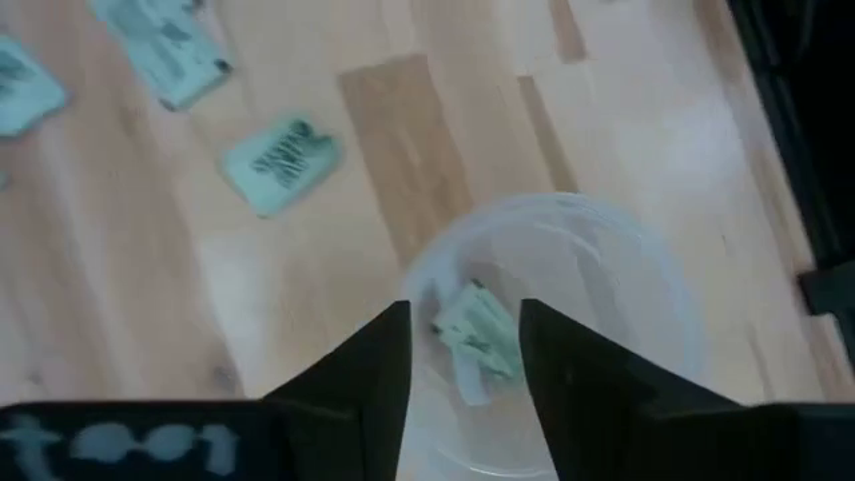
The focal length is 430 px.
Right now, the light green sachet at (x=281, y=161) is 13.6 centimeters from the gripper tips.
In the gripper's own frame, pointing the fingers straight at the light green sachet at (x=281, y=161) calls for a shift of 8.0 centimeters left and 2.3 centimeters up.
